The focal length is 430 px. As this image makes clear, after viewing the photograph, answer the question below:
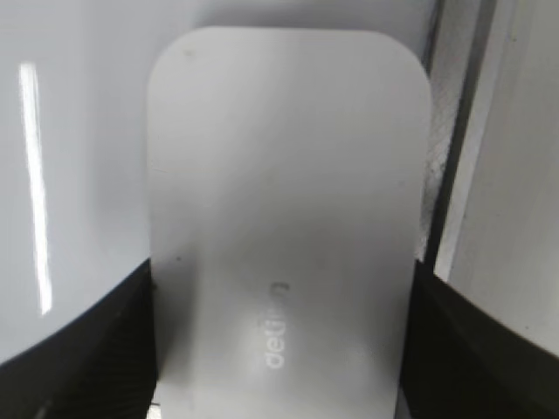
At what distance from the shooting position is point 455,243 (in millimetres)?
131

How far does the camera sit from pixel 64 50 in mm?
127

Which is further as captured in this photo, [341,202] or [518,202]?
[518,202]

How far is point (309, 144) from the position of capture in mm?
92

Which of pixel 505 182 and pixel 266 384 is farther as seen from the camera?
pixel 505 182

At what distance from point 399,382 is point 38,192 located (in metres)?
0.122

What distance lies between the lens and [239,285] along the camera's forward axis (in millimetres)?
98

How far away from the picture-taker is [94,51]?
0.126 metres

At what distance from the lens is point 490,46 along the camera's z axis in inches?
4.61

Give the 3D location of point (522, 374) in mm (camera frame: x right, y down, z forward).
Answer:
(36, 27, 65)

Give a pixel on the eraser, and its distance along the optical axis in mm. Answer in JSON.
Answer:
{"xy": [288, 175], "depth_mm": 94}

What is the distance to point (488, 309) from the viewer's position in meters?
0.145

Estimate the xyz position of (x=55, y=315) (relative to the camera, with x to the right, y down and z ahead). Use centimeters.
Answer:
(-8.0, 4.3, 15.3)

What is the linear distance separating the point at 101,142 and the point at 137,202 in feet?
0.071

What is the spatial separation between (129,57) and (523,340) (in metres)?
0.120

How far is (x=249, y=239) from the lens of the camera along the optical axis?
97 mm

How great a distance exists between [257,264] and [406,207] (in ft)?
0.117
